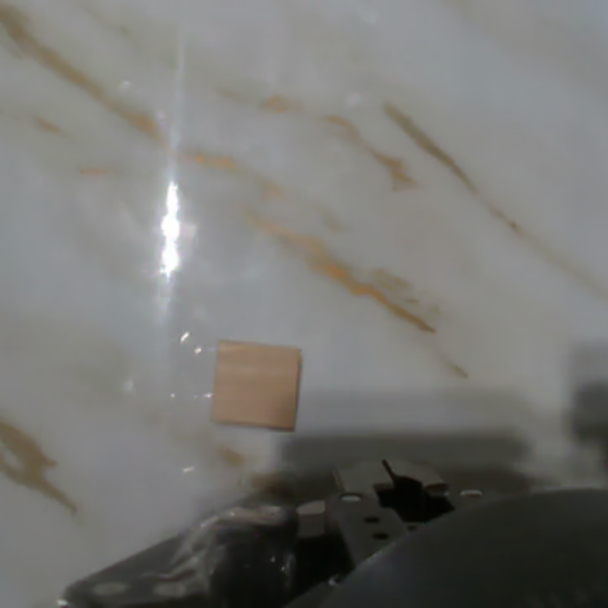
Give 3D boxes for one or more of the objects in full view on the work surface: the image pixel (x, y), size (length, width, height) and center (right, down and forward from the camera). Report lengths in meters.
wooden square block: [257, 385]; [0.031, 0.030, 0.029]; [-0.019, 0.031, 0.286] m

